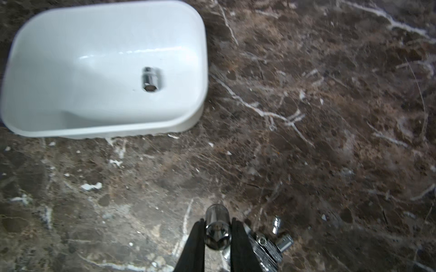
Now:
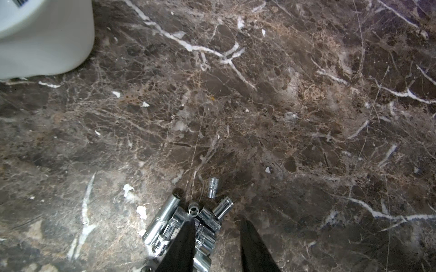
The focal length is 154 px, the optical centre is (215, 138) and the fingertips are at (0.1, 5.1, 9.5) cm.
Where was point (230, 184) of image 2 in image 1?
[289, 223]
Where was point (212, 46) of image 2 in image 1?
[279, 112]
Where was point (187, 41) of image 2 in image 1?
[260, 108]
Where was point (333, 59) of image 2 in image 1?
[391, 123]
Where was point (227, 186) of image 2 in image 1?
[287, 225]
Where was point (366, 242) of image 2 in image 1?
out of view
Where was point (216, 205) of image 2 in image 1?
[277, 240]
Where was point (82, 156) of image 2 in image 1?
[187, 185]
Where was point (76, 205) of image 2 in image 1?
[180, 218]
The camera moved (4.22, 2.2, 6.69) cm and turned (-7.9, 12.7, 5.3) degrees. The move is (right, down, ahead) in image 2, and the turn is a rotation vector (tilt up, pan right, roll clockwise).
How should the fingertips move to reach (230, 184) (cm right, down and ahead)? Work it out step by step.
Same point in image 1: (289, 223)
Lens distortion: small
Without the rotation = (289, 223) rotated by (7.9, -12.7, -5.3) degrees = (253, 187)
Shift in x = 253 - 230 = 23 px
Pixels from centre = 253 - 215 = 38 px
Depth = (focal length * move right - pixels from centre * move ahead) / shift = (154 * 4.22 - 38 * 6.69) / 23 = (649.88 - 254.22) / 23 = 395.66 / 23 = 17.2 cm
Right of the camera ≈ 1.6 cm
Down from the camera ≈ 4.7 cm
Offset = (right, down, depth) - fingertips = (1.6, 4.7, 17.2) - (0.1, 5.1, 9.5) = (1.5, -0.4, 7.7) cm
Between the fingers? no
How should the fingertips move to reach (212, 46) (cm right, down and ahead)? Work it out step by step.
Same point in image 1: (279, 112)
Lens distortion: small, but non-square pixels can throw off triangulation
Depth by eye ≈ 17.9 cm
Right of the camera ≈ -0.3 cm
Down from the camera ≈ -10.1 cm
Offset = (right, down, depth) - fingertips = (-0.3, -10.1, 17.9) - (0.1, 5.1, 9.5) = (-0.4, -15.2, 8.4) cm
Between the fingers? no
